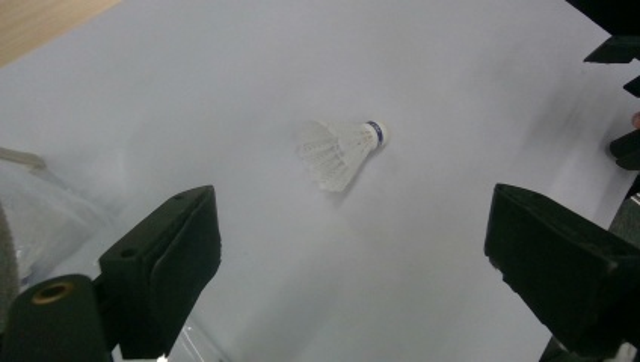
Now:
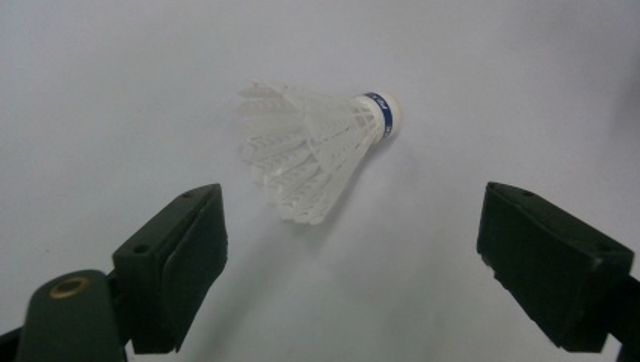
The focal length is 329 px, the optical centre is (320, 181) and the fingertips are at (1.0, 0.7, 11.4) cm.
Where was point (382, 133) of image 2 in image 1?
[377, 144]
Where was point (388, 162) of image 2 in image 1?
[380, 160]
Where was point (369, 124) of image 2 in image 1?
[369, 140]
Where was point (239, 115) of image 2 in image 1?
[296, 131]
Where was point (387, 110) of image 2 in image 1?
[379, 132]
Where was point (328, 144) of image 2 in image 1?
[348, 152]
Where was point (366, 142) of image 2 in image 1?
[367, 149]
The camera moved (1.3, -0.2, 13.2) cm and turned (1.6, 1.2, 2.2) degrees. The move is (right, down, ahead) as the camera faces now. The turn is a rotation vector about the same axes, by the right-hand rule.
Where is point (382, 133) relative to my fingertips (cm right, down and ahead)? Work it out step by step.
Match in image 1: (377, 144)
Lens distortion: small, but there's too little parallax to triangulate reliably
Estimated depth ~ 16.1 cm
Right of the camera = (x - centre x) * depth / focal length = (382 - 320) * 16.1 / 329 = 3.0 cm
Down from the camera = (y - centre y) * depth / focal length = (133 - 181) * 16.1 / 329 = -2.3 cm
From the fingertips = (right, down, depth) - fingertips = (3.0, -2.3, 16.1) - (1.0, 0.7, 11.4) = (2.0, -3.0, 4.7) cm
Between the fingers? no
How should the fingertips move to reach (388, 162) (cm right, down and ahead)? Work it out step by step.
Match in image 1: (380, 160)
Lens distortion: small, but there's too little parallax to triangulate reliably
Estimated depth ~ 18.0 cm
Right of the camera = (x - centre x) * depth / focal length = (388 - 320) * 18.0 / 329 = 3.7 cm
Down from the camera = (y - centre y) * depth / focal length = (162 - 181) * 18.0 / 329 = -1.0 cm
From the fingertips = (right, down, depth) - fingertips = (3.7, -1.0, 18.0) - (1.0, 0.7, 11.4) = (2.7, -1.7, 6.6) cm
Between the fingers? no
